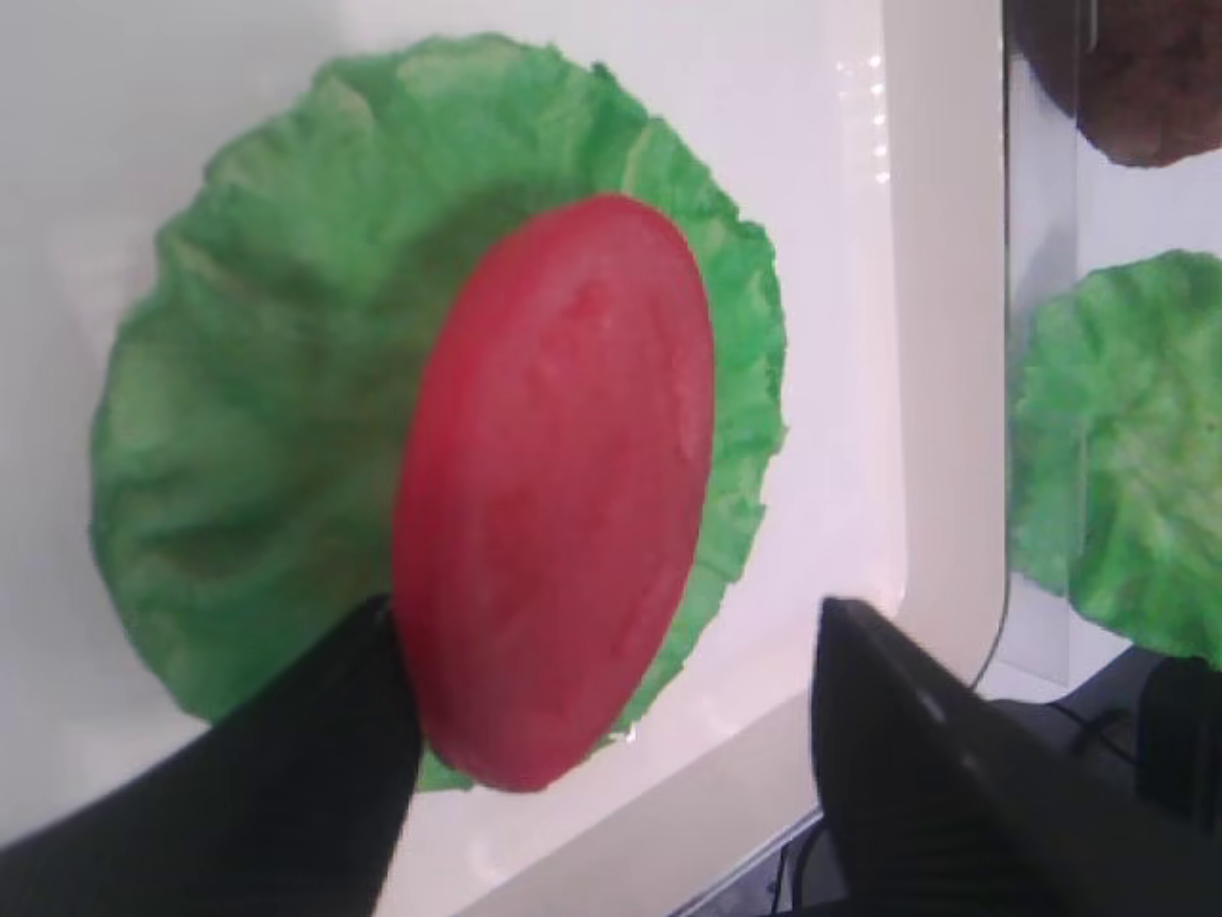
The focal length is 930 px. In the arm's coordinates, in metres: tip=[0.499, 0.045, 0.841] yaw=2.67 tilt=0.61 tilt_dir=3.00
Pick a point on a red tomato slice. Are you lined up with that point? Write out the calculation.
Red tomato slice: pixel (556, 499)
Where the gripper would land if lowered vertically: (602, 621)
Error right in the image ≈ -0.008 m
Error up in the image ≈ 0.018 m
Image right, in the arm's axes = (cos(yaw), sin(yaw)) = (cos(2.67), sin(2.67)) = (-0.891, 0.454)
Image up, in the arm's axes = (-sin(yaw), cos(yaw)) = (-0.454, -0.891)
Move = error right × image right + error up × image up = -0.008 × (-0.891, 0.454) + 0.018 × (-0.454, -0.891) = (-0.001, -0.020) m
Target = tip + move = (0.499, 0.045) + (-0.001, -0.020) = (0.498, 0.025) m
Length of the move = √((-0.001)² + (-0.020)²) = 0.02002 m
Lined up (within 0.02 m)? 0.02002 ≥ 0.02, so no
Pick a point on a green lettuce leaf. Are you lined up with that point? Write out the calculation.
Green lettuce leaf: pixel (230, 442)
Where the gripper would land if lowered vertically: (602, 621)
Error right in the image ≈ -0.038 m
Error up in the image ≈ 0.022 m
Image right, in the arm's axes = (cos(yaw), sin(yaw)) = (cos(2.67), sin(2.67)) = (-0.891, 0.454)
Image up, in the arm's axes = (-sin(yaw), cos(yaw)) = (-0.454, -0.891)
Move = error right × image right + error up × image up = -0.038 × (-0.891, 0.454) + 0.022 × (-0.454, -0.891) = (0.024, -0.037) m
Target = tip + move = (0.499, 0.045) + (0.024, -0.037) = (0.523, 0.008) m
Length of the move = √(0.024² + (-0.037)²) = 0.044 m
Lined up (within 0.02 m)? 0.044 ≥ 0.02, so no
